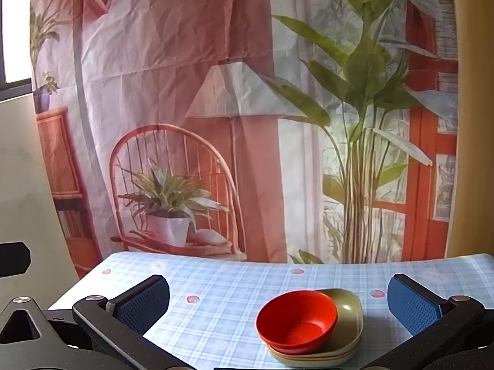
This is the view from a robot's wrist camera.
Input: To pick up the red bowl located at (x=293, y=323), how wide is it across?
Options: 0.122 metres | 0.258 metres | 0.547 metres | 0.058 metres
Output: 0.122 metres
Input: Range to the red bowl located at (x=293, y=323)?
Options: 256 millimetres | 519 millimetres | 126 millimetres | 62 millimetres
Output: 519 millimetres
